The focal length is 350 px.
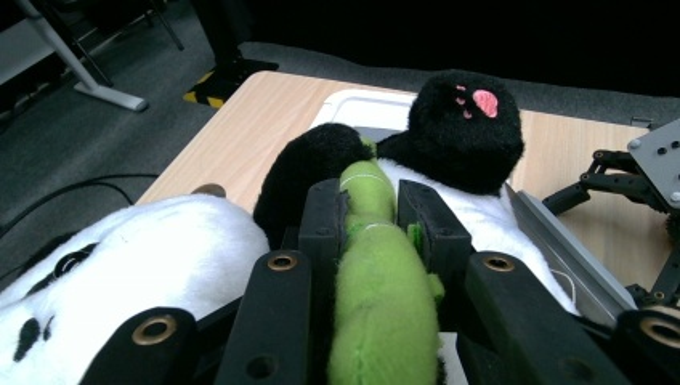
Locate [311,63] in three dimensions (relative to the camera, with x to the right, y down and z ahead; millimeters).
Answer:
(-129, -592, 1589)

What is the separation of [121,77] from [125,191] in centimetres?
88.5

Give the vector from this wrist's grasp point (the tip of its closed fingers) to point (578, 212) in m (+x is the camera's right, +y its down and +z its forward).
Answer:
(0.223, 0.012, 0.224)

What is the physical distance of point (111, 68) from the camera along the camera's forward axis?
6.333ft

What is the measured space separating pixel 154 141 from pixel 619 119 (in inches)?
72.07

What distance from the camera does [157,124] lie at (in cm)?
155.8

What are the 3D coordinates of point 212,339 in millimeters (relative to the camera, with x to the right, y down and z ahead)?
(-25, 28, 67)

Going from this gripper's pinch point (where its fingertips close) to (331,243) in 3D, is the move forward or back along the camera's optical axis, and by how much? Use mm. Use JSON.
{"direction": "back", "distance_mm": 35}

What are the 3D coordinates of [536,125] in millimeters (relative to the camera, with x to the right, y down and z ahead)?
(233, -79, 411)

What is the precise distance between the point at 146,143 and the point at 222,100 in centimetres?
37.4

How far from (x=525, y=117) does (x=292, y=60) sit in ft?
4.553

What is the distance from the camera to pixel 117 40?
212.2cm

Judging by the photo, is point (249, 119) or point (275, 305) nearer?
point (275, 305)

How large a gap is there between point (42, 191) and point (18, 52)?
66.4cm

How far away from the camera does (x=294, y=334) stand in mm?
54

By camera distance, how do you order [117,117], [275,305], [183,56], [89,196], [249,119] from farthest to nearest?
[183,56]
[117,117]
[89,196]
[249,119]
[275,305]

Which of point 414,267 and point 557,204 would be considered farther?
point 557,204

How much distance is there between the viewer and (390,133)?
1.380 feet

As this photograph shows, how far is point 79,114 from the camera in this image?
5.515ft

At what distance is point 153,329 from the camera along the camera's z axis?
0.194 feet

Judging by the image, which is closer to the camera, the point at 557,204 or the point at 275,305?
the point at 275,305

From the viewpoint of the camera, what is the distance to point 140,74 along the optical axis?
184.4cm

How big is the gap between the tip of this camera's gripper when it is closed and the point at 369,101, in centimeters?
37.7

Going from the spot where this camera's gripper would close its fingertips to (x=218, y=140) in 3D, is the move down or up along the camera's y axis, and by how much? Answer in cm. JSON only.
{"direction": "up", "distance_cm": 7.8}

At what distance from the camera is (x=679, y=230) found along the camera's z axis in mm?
243

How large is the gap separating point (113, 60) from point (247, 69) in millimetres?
935

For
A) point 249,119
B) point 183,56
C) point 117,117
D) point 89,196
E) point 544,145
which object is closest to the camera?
point 544,145
